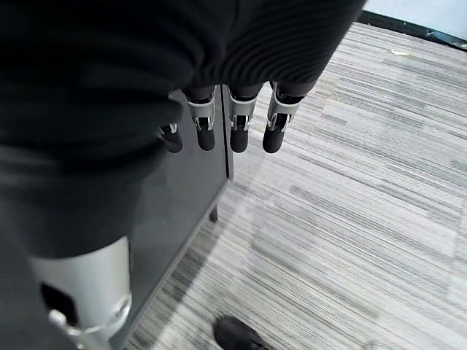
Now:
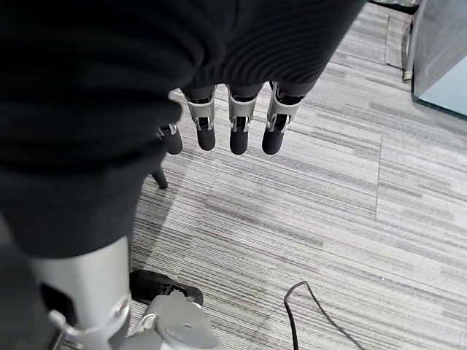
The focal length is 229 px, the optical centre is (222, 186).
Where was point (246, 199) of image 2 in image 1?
[294, 247]
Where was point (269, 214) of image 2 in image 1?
[319, 269]
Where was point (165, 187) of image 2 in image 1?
[215, 219]
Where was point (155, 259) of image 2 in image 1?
[194, 292]
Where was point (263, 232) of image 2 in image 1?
[309, 289]
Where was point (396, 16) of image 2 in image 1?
out of view
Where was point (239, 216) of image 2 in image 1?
[285, 264]
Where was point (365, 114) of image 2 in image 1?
[445, 172]
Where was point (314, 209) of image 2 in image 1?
[372, 274]
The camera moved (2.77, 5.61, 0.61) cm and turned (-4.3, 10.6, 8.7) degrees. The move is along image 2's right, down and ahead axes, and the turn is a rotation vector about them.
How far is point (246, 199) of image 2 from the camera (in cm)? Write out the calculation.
Same point in image 1: (294, 247)
Lens distortion: small
With the camera's turn undone = (294, 247) rotated by (4.3, -10.6, -8.7) degrees = (255, 219)
Disparity in y = 219 - 199 = 20 px
Pixels from centre = 219 - 186 = 33 px
Depth = (focal length × move down - pixels from centre × move ahead) / disparity = (229 × 5.61 - 33 × 0.61) / 20 = (1284.69 - 20.13) / 20 = 1264.56 / 20 = 63.2 cm
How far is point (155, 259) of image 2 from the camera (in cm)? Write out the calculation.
Same point in image 1: (194, 292)
Lens distortion: small
With the camera's turn undone = (194, 292) rotated by (4.3, -10.6, -8.7) degrees = (167, 281)
Disparity in y = 281 - 259 = 22 px
Pixels from centre = 281 - 186 = 95 px
Depth = (focal length × move down - pixels from centre × move ahead) / disparity = (229 × 5.61 - 95 × 0.61) / 22 = (1284.69 - 57.95) / 22 = 1226.74 / 22 = 55.8 cm
